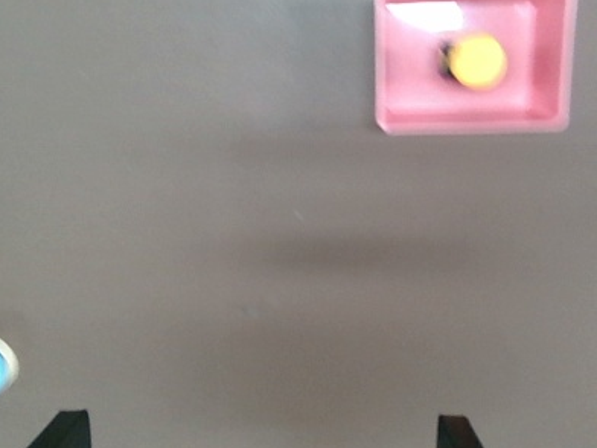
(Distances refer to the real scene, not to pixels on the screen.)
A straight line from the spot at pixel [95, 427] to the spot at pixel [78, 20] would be 42.1 cm long.
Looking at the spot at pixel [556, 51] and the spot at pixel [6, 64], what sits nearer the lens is the spot at pixel [556, 51].
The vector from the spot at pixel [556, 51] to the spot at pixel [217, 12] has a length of 28.6 cm.
